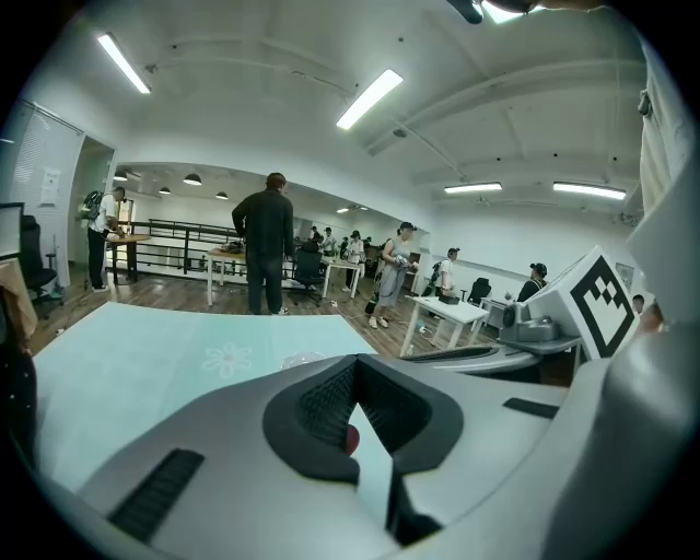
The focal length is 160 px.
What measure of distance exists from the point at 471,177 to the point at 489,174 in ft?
1.409

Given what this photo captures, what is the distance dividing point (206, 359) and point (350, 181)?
380.2 cm

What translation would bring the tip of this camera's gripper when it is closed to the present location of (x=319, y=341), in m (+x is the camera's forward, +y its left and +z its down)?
(0.509, 0.134, 0.197)

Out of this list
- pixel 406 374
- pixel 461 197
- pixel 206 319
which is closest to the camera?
pixel 406 374

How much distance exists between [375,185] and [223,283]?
12.667 ft

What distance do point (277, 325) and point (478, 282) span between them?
4518 mm

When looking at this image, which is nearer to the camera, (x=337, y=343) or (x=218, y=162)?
(x=337, y=343)

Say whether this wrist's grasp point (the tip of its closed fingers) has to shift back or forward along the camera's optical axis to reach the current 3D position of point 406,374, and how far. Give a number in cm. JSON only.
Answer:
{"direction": "back", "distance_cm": 3.6}

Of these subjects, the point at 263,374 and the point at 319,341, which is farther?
the point at 319,341

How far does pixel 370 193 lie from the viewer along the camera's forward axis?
3.609 metres

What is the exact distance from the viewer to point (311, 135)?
2.610m

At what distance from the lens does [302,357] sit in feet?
1.571

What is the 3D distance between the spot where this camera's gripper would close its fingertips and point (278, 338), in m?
0.565

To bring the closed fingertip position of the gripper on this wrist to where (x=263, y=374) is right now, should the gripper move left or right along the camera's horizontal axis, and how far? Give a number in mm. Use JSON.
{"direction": "left", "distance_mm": 256}

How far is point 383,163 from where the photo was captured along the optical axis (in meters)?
3.513

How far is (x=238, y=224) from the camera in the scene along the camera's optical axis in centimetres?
160.9

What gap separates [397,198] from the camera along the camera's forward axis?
4.005m

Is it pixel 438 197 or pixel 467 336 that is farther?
pixel 438 197

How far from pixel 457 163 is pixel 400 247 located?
239.4 centimetres

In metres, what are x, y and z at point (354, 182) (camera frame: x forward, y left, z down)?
(3.363, -0.063, -2.137)

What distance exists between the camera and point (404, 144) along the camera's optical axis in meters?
2.777

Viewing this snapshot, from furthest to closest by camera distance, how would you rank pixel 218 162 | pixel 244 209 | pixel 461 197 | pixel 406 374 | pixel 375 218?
pixel 375 218 → pixel 461 197 → pixel 218 162 → pixel 244 209 → pixel 406 374

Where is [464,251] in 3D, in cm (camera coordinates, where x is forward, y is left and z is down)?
(413.7, -317.7, -77.5)

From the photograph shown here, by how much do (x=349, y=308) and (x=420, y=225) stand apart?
3.439 meters

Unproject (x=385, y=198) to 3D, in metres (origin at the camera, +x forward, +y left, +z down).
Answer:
(3.840, -0.832, -1.990)

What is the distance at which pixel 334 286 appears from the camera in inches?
166.30

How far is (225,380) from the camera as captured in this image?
12.78 inches
